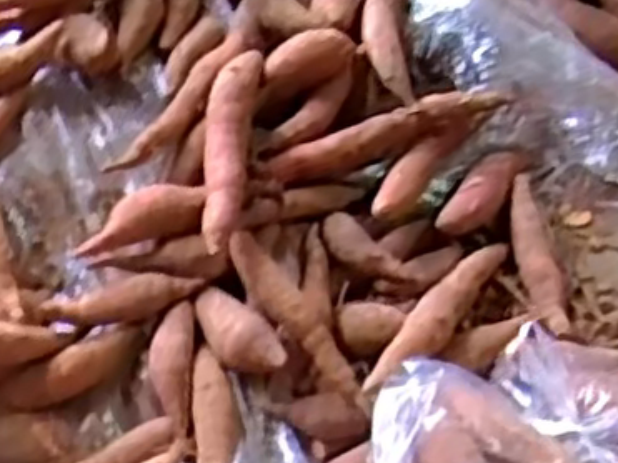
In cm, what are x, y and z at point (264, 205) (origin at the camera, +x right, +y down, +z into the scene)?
(-3.4, -1.9, 80.2)

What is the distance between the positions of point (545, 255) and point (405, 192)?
11.3cm

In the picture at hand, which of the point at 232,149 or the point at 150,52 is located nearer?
the point at 232,149

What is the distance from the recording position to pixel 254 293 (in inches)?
29.92

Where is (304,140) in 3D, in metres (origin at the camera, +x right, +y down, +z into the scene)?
(-0.004, -0.070, 0.829)

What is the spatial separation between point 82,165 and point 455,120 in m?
0.30

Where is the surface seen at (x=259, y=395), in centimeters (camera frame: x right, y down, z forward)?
(-3.5, 11.4, 75.5)

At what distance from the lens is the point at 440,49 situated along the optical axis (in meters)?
0.87

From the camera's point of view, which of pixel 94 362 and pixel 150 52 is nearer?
pixel 94 362

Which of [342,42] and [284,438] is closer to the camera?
[284,438]

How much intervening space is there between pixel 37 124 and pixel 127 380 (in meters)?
0.22

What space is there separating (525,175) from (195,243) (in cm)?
27.1

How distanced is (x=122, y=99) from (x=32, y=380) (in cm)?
23.9

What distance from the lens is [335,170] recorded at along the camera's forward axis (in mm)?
825

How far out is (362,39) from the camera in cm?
86.8

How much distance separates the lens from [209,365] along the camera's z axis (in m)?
0.74

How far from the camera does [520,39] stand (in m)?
0.87

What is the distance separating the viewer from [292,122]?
831 millimetres

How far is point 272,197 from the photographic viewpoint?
0.80 metres

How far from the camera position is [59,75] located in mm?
843

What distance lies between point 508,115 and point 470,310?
6.68 inches
